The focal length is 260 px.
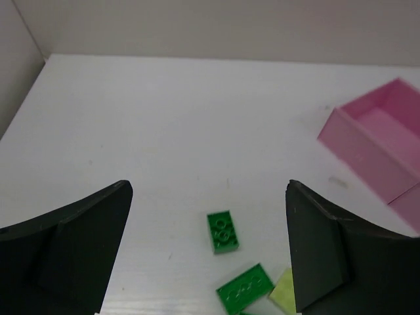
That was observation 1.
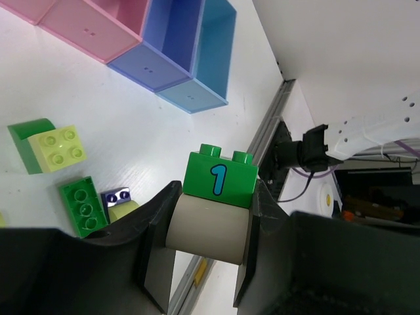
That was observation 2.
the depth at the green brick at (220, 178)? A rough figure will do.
0.12 m
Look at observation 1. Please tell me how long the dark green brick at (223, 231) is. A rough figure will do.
0.05 m
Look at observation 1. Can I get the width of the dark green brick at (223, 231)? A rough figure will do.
0.03 m
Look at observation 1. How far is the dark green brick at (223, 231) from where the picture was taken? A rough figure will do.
0.32 m
